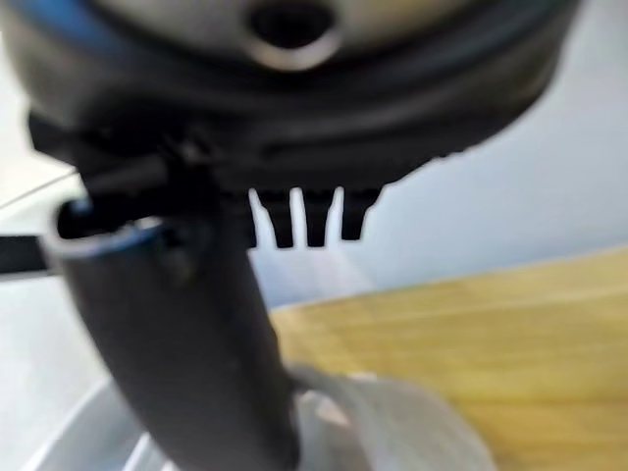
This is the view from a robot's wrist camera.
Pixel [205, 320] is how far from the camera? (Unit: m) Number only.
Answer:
0.058
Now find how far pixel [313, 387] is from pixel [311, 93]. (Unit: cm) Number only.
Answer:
9.6
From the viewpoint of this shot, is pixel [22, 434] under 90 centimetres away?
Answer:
yes
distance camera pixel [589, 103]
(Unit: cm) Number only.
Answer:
15.9
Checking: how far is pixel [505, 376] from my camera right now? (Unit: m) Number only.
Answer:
0.160
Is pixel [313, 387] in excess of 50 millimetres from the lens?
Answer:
yes
